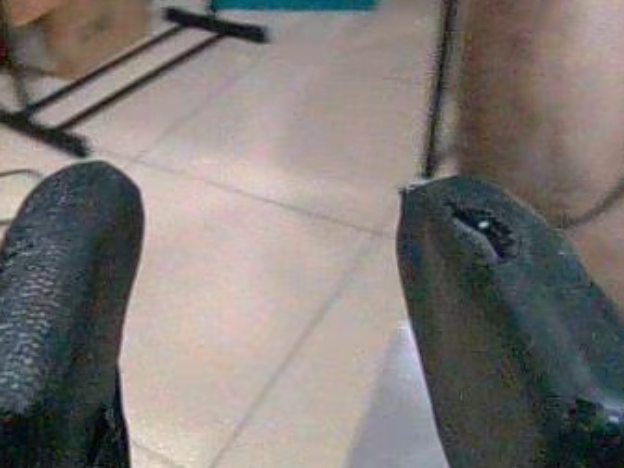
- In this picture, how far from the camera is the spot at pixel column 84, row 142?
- 1506 millimeters
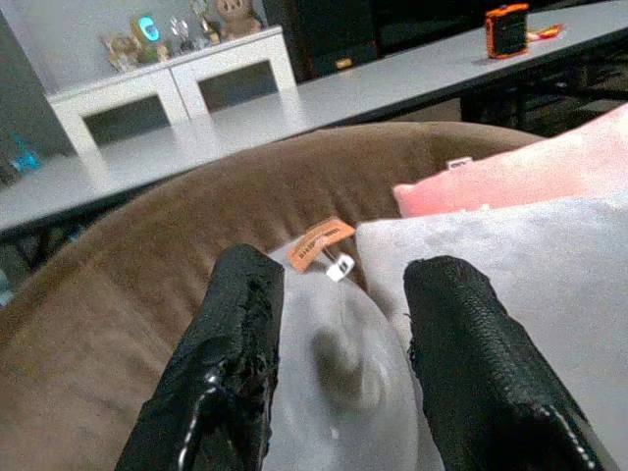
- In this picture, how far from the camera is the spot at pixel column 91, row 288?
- 442 millimeters
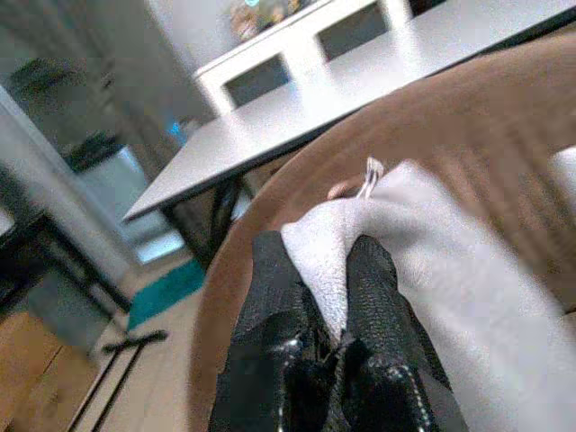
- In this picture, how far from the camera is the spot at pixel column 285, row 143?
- 662 millimeters
